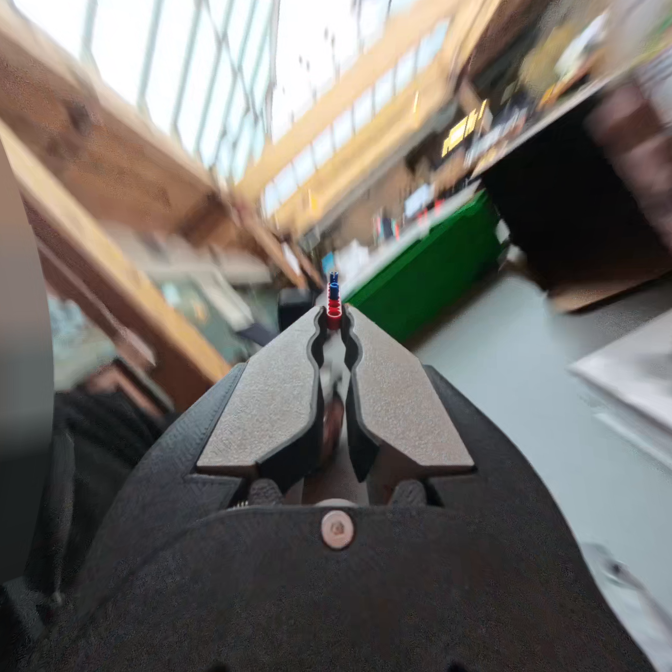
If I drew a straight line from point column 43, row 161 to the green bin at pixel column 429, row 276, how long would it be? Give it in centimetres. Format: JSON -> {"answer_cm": 392.0}
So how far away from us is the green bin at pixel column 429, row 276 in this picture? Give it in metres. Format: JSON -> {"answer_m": 0.442}
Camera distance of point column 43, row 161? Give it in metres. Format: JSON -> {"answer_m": 2.628}
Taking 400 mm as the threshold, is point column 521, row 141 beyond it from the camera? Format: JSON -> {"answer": false}
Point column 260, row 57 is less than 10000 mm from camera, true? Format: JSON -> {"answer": true}
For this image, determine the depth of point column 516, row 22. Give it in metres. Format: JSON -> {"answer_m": 4.673}
